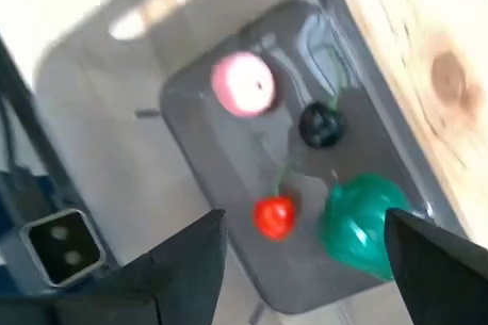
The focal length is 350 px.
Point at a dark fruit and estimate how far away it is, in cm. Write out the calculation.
Position in the image: (321, 119)
Opposite edges: (301, 117), (340, 137)
Apparent span = sqrt((340 - 301)^2 + (137 - 117)^2) = 44 px
Real span ≈ 2.3 cm
Depth = focal length * real span / apparent span = 350 * 2.3 / 44 = 18.3 cm
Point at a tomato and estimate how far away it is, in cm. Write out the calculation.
Position in the image: (274, 209)
Opposite edges: (274, 196), (274, 240)
Apparent span = 240 - 196 = 44 px
Real span ≈ 2.6 cm
Depth = focal length * real span / apparent span = 350 * 2.6 / 44 = 20.7 cm
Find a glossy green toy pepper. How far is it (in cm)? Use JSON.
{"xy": [361, 200], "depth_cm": 18.3}
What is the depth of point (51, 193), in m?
0.246
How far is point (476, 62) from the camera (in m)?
0.180
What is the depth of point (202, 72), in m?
0.216
